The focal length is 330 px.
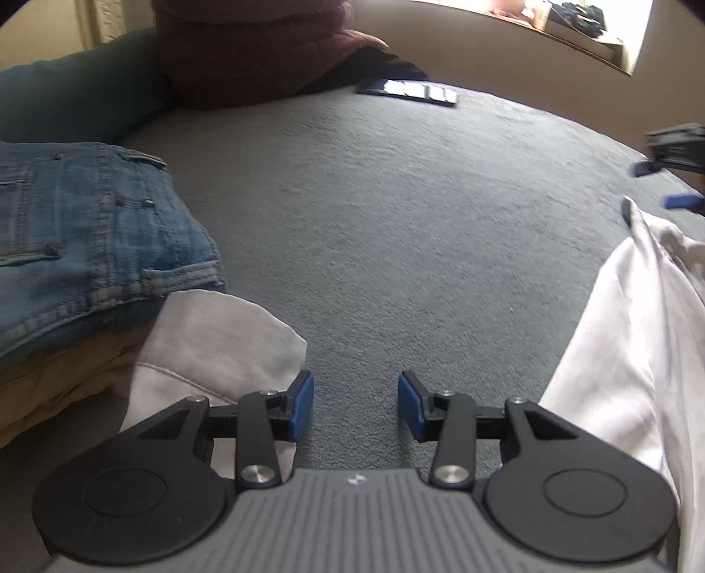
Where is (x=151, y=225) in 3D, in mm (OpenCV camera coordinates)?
(-128, -47, 168)

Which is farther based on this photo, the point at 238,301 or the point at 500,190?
the point at 500,190

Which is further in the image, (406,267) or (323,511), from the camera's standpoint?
(406,267)

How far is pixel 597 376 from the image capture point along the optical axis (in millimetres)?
164

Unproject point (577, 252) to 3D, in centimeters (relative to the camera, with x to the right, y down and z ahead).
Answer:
(19.0, -4.2, 23.4)

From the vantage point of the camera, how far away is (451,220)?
24.3 centimetres

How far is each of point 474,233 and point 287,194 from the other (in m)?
0.15

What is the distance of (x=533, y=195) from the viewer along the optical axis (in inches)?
10.87

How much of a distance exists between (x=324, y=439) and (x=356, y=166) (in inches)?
9.12

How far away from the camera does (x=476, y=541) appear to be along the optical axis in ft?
0.14

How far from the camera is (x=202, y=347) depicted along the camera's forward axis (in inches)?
5.70

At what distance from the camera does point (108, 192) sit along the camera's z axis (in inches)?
6.14

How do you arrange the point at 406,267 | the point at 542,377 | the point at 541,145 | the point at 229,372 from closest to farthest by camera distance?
the point at 229,372
the point at 542,377
the point at 406,267
the point at 541,145

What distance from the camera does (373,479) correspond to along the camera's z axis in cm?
6.1

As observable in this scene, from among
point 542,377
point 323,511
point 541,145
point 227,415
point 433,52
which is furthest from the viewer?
point 433,52

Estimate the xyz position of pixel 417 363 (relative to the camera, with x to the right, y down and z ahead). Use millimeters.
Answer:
(33, 35, 175)

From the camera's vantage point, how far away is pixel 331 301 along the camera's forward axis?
19.6 cm

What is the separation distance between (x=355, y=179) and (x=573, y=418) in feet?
0.81

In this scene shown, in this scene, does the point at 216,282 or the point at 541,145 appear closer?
the point at 216,282

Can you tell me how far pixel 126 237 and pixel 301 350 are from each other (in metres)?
0.12

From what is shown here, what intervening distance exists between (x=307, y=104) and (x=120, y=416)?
1.336 ft

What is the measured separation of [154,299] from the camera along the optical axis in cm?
15.5

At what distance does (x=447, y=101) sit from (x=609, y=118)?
42.46 inches
